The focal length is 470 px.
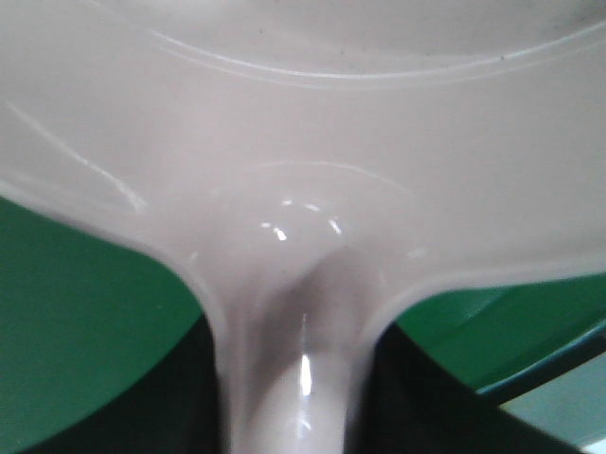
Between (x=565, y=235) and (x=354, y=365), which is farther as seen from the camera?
(x=565, y=235)

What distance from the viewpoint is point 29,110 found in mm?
112

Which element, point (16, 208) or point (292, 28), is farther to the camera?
point (16, 208)

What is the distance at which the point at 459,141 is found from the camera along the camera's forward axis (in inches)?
4.63

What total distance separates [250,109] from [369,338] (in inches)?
2.60

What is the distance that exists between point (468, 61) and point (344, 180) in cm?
4.4

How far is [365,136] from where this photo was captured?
12.3cm

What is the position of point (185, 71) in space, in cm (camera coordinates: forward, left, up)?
(12.5, 2.7, 3.6)

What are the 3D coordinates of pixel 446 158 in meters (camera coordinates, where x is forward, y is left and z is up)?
(0.117, -0.040, 0.012)

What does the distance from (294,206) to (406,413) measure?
0.062 metres

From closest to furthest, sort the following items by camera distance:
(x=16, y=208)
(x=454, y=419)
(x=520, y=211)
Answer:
(x=454, y=419) < (x=520, y=211) < (x=16, y=208)

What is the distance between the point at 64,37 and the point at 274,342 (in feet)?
0.294

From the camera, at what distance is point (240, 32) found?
4.78 inches

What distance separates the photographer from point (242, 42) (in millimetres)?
123

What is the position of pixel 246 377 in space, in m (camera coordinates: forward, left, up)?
(0.078, 0.007, -0.028)

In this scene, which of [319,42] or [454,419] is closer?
[454,419]

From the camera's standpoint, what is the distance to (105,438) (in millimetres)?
62

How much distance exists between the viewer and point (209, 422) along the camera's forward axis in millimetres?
65

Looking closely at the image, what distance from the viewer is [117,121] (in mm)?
117

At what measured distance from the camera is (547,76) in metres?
0.115

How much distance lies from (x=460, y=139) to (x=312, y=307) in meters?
0.056

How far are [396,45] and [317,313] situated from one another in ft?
0.234

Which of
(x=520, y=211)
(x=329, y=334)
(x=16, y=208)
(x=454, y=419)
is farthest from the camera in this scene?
(x=16, y=208)
